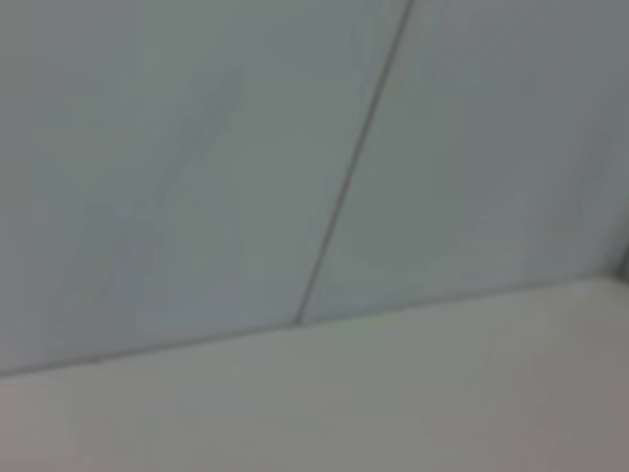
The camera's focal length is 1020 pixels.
<question>Give the depth of the spot at pixel (469,69) relative to the camera. Answer in m. Leave out the unit.</question>
<answer>0.556</answer>
<question>How far back is the spot at pixel (549,141) relative to the spot at pixel (24,350), as seen by the camera? Answer in m. Leave out the unit.</question>
<answer>0.240</answer>
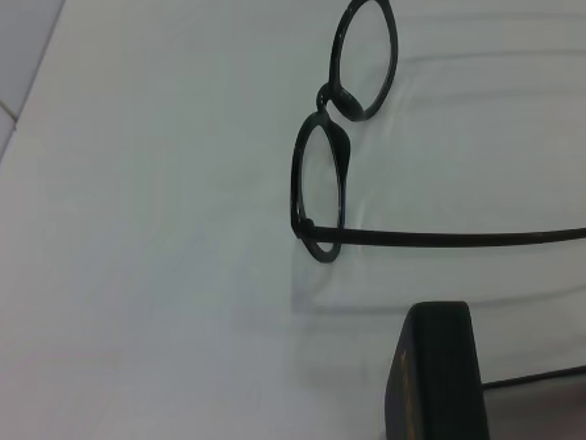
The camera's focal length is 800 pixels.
<question>Give the depth of the spot at pixel (498,71) relative to the camera. Answer in m. Leave out the unit.</question>
<answer>0.371</answer>
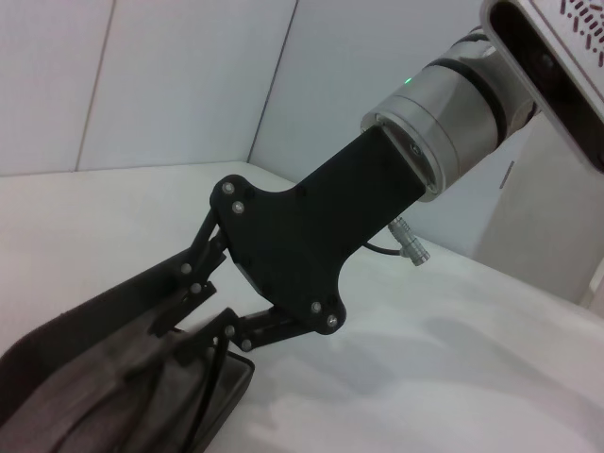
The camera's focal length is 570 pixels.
<question>Give the depth of the spot at pixel (327,140) relative to the camera. Answer in m. Leave out the unit.</question>
<answer>0.913</answer>
